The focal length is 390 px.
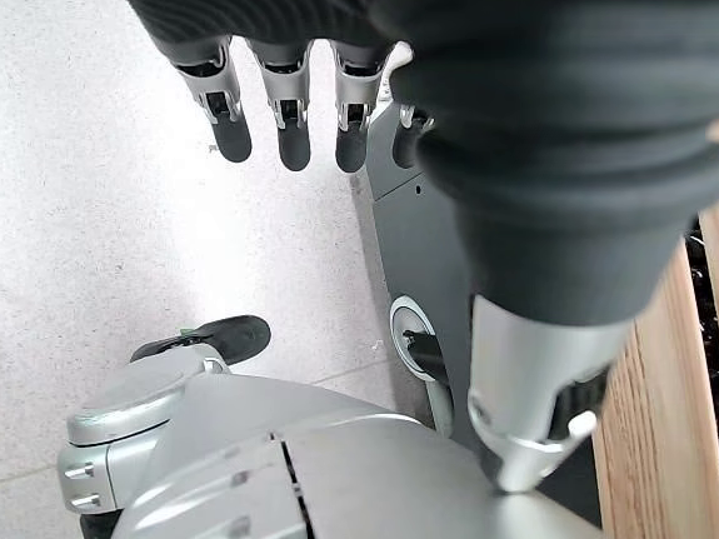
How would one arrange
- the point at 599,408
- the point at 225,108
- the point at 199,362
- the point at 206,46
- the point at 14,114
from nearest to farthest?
the point at 599,408, the point at 206,46, the point at 225,108, the point at 199,362, the point at 14,114

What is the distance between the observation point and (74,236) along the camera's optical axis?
0.553 meters

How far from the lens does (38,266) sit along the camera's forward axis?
1.756ft

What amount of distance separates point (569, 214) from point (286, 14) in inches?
2.42

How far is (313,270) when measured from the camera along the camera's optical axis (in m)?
0.656

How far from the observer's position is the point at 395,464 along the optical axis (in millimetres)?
78

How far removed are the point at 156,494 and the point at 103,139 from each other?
64.5 centimetres

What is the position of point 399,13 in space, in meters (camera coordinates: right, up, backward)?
(0.005, 0.035, -0.055)

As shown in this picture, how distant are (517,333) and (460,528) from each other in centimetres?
3.3

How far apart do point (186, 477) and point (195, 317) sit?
545 mm

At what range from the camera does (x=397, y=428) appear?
92 millimetres

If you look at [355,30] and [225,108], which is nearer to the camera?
[355,30]

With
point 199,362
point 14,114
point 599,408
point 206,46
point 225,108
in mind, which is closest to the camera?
point 599,408

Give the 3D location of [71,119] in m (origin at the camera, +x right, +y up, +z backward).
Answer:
(-0.416, 0.217, -0.569)

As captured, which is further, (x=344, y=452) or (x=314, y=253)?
(x=314, y=253)

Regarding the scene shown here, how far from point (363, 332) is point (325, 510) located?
1.981 ft

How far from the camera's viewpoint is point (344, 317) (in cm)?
66.1

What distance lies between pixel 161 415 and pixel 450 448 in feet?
0.581

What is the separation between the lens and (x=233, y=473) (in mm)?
82

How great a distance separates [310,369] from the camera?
0.628 metres

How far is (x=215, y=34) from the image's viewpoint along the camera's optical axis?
0.272 feet

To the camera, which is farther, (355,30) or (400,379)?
(400,379)

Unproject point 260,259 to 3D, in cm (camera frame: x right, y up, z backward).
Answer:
(-15.9, 1.6, -62.8)
